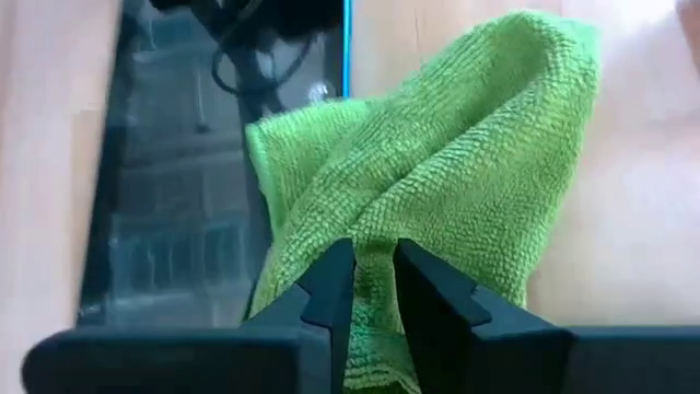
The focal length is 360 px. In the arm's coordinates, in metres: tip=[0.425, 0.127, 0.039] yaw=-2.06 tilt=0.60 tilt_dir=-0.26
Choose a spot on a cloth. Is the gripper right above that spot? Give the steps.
Cloth: at (439, 164)
Going straight down, the gripper lands at: (382, 255)
Offset right in the image: about 0.016 m
Offset up in the image: about 0.023 m
Image right, in the arm's axes = (cos(yaw), sin(yaw)) = (cos(-2.06), sin(-2.06)) = (-0.470, -0.883)
Image up, in the arm's axes = (-sin(yaw), cos(yaw)) = (0.883, -0.470)
Move = offset right * image right + offset up * image up = 0.016 * (-0.470, -0.883) + 0.023 * (0.883, -0.470) = (0.013, -0.025) m
Target = tip + move = (0.425, 0.127) + (0.013, -0.025) = (0.438, 0.102) m
Distance to move = sqrt(0.013^2 + (-0.025)^2) = 0.028 m
Lined up (within 0.02 m)? 0.028 >= 0.02, so no
